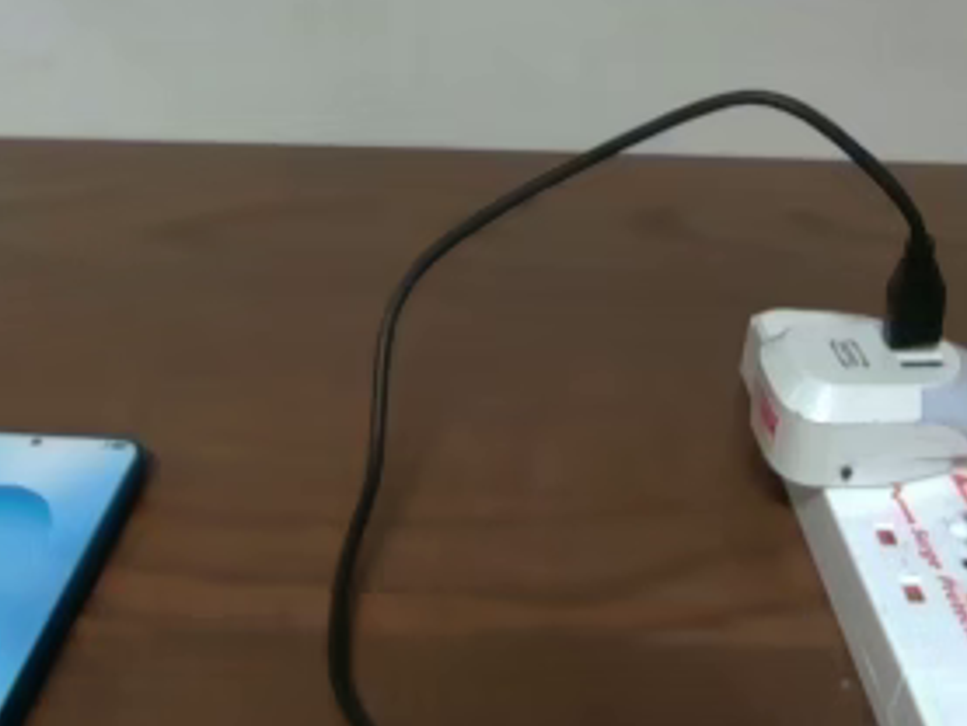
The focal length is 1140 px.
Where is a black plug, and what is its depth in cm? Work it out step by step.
Position in the image: (919, 280)
Edge pixels: (914, 235), (914, 347)
Size in pixels = 347 - 235 = 112 px
Actual size ≈ 3.5 cm
Distance = focal length · actual size / size in pixels = 1140 · 3.5 / 112 = 35.6 cm
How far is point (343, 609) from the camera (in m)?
0.323
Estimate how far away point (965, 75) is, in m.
0.594
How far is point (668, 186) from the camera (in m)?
0.579
